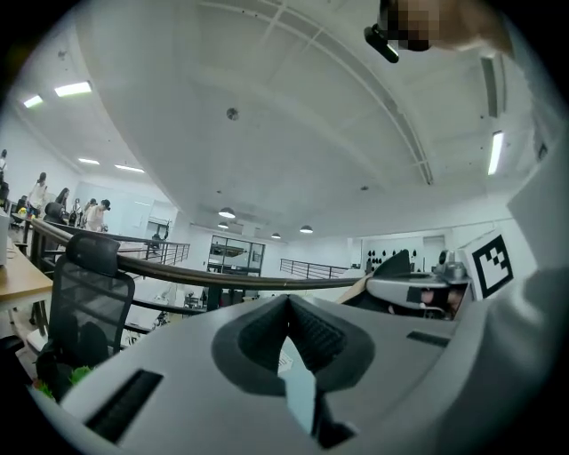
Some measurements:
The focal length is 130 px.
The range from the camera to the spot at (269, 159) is 3.095 m.
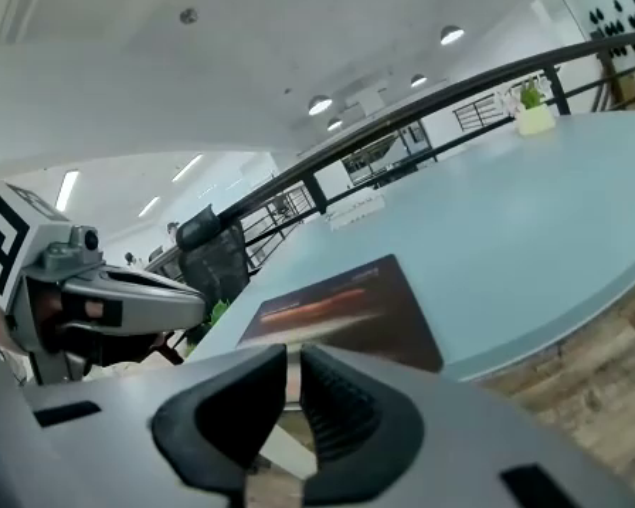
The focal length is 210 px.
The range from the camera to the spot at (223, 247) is 1.041 m.
